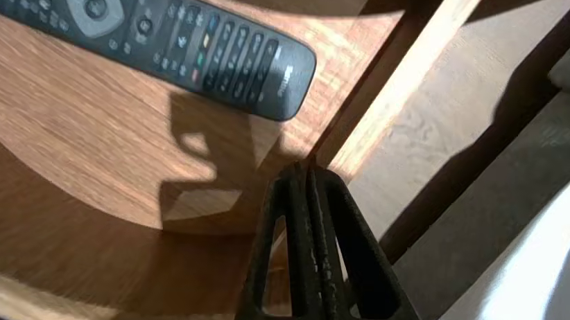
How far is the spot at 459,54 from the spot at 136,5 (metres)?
Approximately 0.546 metres.

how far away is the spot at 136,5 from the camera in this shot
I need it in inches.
Approximately 9.8 inches.

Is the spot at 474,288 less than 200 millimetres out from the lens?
no

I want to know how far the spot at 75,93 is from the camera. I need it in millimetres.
Depth: 270 millimetres.

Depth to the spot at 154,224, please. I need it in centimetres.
About 28.2 centimetres.

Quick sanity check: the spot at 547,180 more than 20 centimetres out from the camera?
yes

